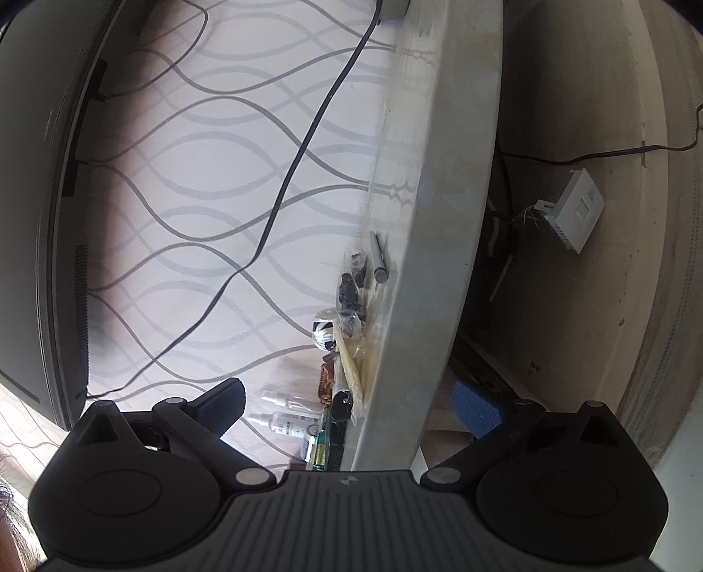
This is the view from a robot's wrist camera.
point <446, 249> camera range (cm)	14
depth of point <610, 382> (cm)	16
point <265, 340> to point <446, 249> dist (cm)	45
deeper object, point <538, 157> vs point <461, 389>	point <538, 157>
point <265, 340> observed depth (cm)	54
point <426, 461> camera distance (cm)	19
